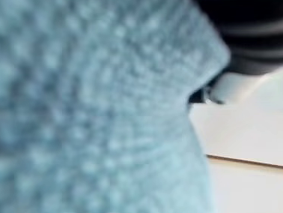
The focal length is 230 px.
Operator: Between point (62, 142) and the cushion seen at (21, 112), what's the distance? Round it. Say it as you would aloud.
Robot: one centimetre
Operator: Distance from point (267, 190) to point (170, 133)? Round it. Say it as you would aloud.
Robot: one hundred thirteen centimetres
Operator: please estimate depth for the cushion seen at (21, 112)
Round it. Say it as you would aloud.
Robot: four centimetres
Operator: From where this photo was taken, how far away is point (62, 142)? Round it. Say it as you would aloud.
Robot: five centimetres
Operator: Give the depth of point (275, 205) relative to the camera. Round it. Say it as you would aloud.
Robot: one hundred five centimetres
Operator: Of point (170, 133) and point (80, 153), which one is farther from the camera?
Robot: point (170, 133)
Operator: Estimate the distance from the camera to point (275, 39). Round it. Say it as you would aloud.
Robot: eleven centimetres
Operator: How far away does point (267, 190) sit from the point where this was shot? Round it. Say it as you would aloud.
Robot: one hundred two centimetres
